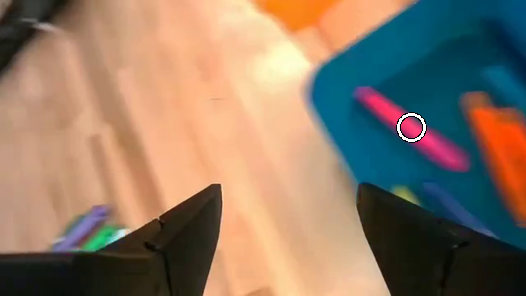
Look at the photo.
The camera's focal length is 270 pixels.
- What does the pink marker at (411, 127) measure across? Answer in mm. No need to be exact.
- 16 mm
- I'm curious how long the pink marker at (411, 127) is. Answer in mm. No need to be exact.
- 92 mm
